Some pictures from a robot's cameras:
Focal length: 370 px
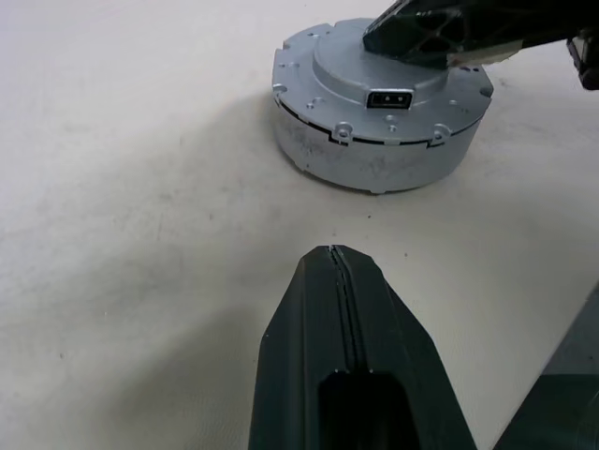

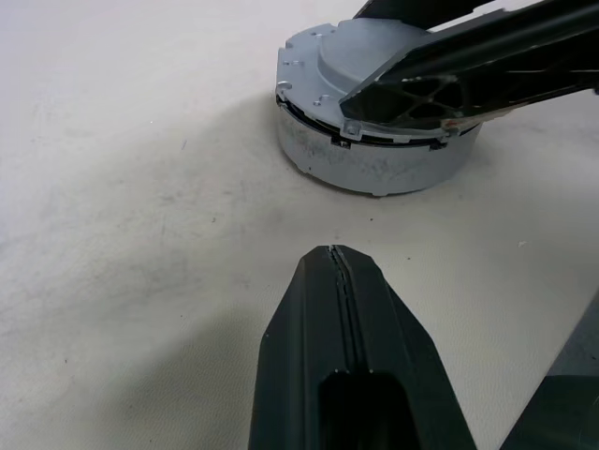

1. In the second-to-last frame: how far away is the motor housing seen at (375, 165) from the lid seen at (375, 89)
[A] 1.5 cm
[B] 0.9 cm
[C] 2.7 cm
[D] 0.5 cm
[C]
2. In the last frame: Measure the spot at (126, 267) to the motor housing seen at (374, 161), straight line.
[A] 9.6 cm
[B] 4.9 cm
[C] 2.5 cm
[A]
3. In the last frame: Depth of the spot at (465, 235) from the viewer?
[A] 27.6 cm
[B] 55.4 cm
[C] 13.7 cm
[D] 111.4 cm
[C]
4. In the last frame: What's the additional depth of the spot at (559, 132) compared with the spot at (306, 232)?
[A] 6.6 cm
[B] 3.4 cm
[B]
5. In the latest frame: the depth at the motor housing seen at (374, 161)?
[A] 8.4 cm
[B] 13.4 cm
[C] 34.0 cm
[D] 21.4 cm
[B]
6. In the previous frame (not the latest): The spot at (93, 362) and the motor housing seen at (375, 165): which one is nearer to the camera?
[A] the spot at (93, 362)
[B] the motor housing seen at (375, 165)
[A]
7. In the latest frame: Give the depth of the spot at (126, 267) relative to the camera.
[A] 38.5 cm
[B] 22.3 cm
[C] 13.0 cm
[C]
